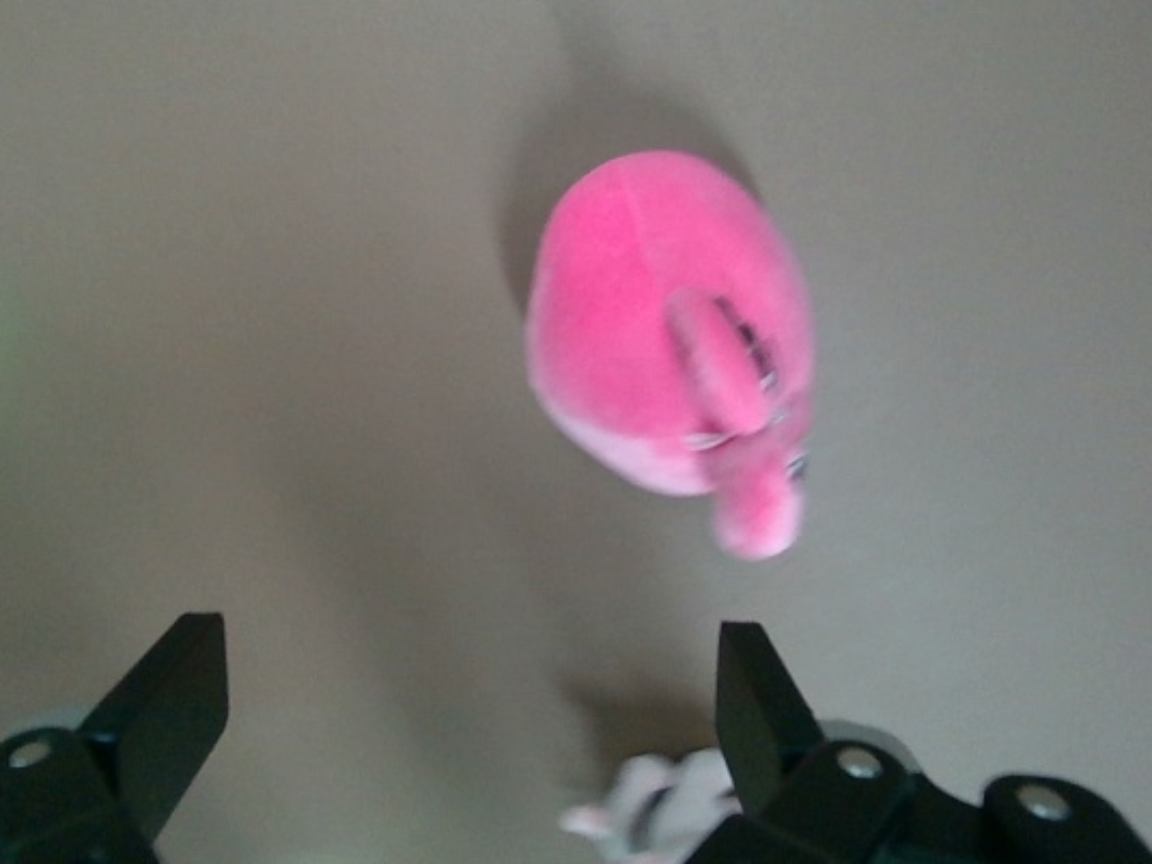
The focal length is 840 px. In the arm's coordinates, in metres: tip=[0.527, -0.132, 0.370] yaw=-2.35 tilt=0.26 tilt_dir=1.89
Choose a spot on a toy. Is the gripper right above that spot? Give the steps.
Toy: at (659, 337)
Spot straight below the gripper: (566, 319)
Gap right in the picture ~ 0.044 m
Gap up in the picture ~ 0.000 m
Picture right, in the arm's axes = (cos(yaw), sin(yaw)) = (cos(-2.35), sin(-2.35)) = (-0.703, -0.711)
Picture up, in the arm's axes = (-sin(yaw), cos(yaw)) = (0.711, -0.703)
Move = gap right * picture right + gap up * picture up = 0.044 * (-0.703, -0.711) + 0.000 * (0.711, -0.703) = (-0.031, -0.031) m
Target = tip + move = (0.527, -0.132) + (-0.031, -0.031) = (0.496, -0.163) m
Distance to move = sqrt((-0.031)**2 + (-0.031)**2) = 0.044 m
Lined up (within 0.02 m)? 0.044 >= 0.02, so no
